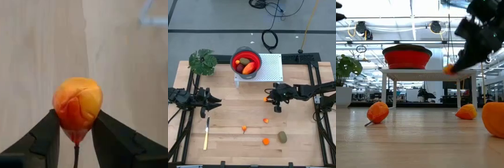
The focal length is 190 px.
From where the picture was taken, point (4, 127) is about 19.5 centimeters away.
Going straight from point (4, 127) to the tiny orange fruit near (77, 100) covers 14.3 centimeters.
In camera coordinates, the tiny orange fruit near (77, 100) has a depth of 8.7 centimeters.
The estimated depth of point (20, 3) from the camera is 29.8 centimeters.
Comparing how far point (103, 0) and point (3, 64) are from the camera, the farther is point (103, 0).
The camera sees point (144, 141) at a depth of 7.0 centimeters.
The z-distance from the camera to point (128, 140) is 7.0 centimeters.
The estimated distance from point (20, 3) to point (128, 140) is 30.2 centimeters.
